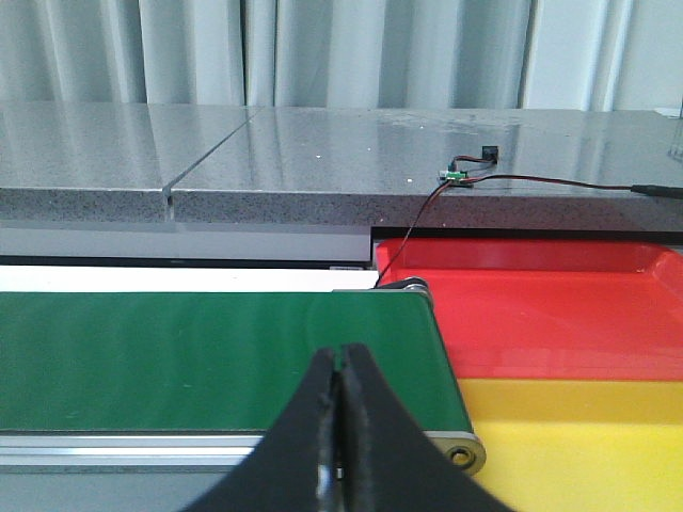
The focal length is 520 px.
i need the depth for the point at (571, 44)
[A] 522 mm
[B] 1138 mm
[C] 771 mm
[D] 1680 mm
[B] 1138 mm
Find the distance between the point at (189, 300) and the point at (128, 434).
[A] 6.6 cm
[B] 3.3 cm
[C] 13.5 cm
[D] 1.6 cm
[C] 13.5 cm
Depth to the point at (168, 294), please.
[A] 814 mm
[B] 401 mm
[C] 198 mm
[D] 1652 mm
[B] 401 mm
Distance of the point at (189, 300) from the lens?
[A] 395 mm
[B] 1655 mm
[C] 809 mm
[A] 395 mm
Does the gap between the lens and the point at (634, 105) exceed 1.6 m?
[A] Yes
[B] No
[B] No
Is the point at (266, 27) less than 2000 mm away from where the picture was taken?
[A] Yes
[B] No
[A] Yes
